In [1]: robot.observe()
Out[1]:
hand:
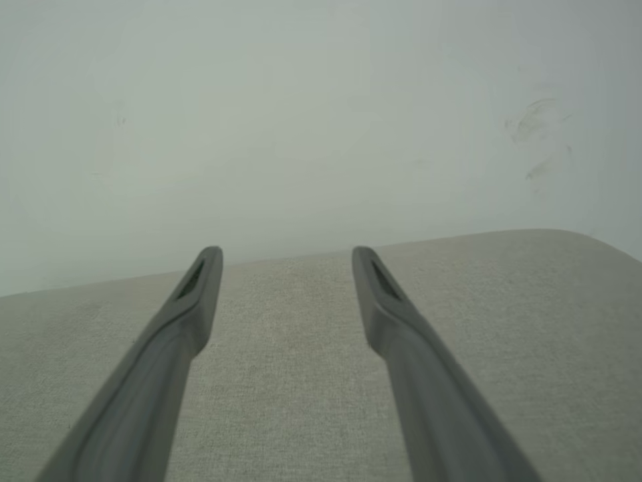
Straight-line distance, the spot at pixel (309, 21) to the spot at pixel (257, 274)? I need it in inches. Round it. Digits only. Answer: 17
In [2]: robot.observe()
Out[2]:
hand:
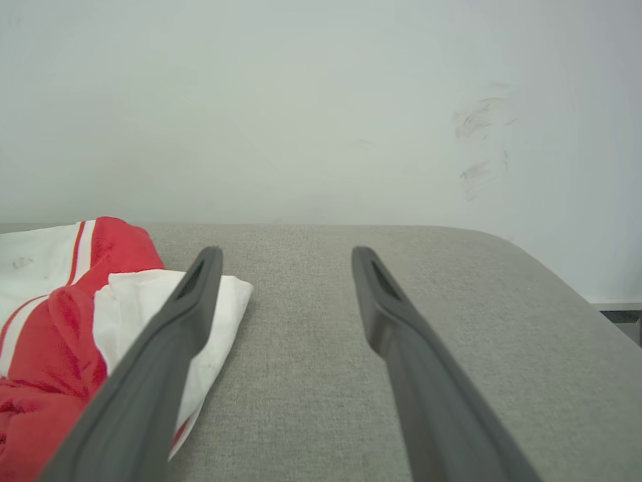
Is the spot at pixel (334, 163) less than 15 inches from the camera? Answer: Nope.
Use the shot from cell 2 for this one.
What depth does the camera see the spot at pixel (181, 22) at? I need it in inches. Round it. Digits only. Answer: 18
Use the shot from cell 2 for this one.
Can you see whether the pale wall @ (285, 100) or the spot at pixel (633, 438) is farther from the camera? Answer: pale wall @ (285, 100)
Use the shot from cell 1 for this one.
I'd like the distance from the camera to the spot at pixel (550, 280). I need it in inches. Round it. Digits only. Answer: 15
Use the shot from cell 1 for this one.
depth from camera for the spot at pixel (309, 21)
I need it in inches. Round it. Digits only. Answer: 21
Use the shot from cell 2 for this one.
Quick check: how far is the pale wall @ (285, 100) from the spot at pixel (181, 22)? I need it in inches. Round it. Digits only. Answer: 8
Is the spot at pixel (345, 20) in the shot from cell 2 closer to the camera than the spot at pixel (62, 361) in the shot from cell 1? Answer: Nope.
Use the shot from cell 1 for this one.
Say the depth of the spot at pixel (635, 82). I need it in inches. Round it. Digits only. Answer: 23
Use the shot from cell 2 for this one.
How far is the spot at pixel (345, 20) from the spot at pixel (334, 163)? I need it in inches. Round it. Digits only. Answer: 9
